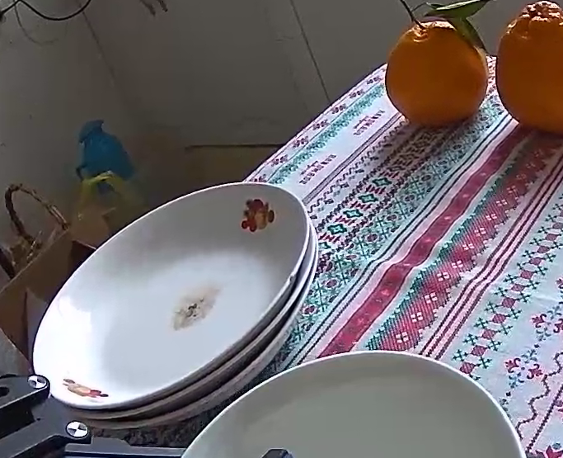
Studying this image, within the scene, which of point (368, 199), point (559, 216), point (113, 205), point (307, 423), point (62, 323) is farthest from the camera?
point (113, 205)

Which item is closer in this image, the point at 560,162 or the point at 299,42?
the point at 560,162

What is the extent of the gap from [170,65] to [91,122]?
11.10 inches

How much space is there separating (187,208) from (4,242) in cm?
150.5

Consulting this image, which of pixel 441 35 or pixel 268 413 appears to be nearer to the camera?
pixel 268 413

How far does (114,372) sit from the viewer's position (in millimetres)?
351

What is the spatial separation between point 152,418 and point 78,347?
0.339 ft

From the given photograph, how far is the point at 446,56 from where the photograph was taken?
0.43 metres

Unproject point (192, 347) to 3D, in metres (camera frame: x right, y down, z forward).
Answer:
(-0.050, 0.063, 0.334)

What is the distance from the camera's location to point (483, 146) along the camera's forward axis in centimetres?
41.8

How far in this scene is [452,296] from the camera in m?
0.31

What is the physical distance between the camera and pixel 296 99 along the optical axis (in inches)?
60.32

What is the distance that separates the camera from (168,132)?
6.484 feet

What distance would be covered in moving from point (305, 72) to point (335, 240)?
3.702 ft

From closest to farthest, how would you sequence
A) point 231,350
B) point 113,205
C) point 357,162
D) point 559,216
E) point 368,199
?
point 231,350, point 559,216, point 368,199, point 357,162, point 113,205

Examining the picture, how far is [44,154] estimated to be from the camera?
1789mm

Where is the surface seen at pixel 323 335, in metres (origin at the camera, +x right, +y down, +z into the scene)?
(0.022, 0.056, 0.323)

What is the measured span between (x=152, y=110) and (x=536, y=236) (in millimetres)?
1773

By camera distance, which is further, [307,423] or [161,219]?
[161,219]

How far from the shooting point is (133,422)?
11.15 inches

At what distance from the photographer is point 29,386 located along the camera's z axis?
0.20 m

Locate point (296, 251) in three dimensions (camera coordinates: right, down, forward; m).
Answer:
(0.008, 0.012, 0.342)

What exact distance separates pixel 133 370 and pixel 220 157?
1.56 m
